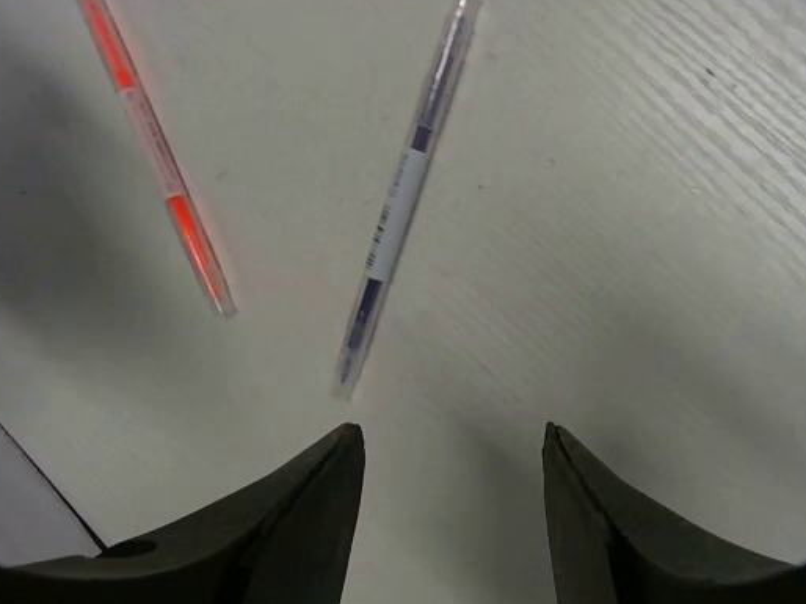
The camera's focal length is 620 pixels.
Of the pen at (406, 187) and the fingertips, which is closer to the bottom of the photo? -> The fingertips
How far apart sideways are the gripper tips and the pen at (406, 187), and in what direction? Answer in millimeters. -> Left: 20 millimeters
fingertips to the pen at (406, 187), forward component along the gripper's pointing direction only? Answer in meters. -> About 0.107 meters
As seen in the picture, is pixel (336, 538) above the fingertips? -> No
